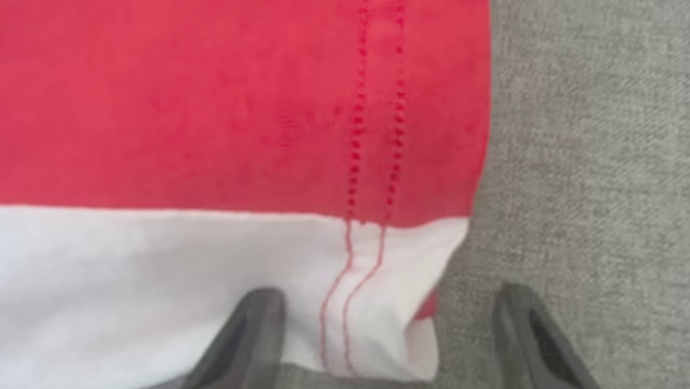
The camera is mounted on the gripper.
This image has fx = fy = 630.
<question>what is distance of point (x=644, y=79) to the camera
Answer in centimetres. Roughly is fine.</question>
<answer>12 cm</answer>
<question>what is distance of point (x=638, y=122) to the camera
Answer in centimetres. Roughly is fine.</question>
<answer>11 cm</answer>
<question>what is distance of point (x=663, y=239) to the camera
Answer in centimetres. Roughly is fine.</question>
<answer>10 cm</answer>
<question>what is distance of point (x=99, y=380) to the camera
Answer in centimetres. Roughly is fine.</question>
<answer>10 cm</answer>
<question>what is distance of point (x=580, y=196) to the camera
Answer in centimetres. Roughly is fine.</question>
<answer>11 cm</answer>
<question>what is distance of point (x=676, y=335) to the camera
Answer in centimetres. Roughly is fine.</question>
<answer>9 cm</answer>
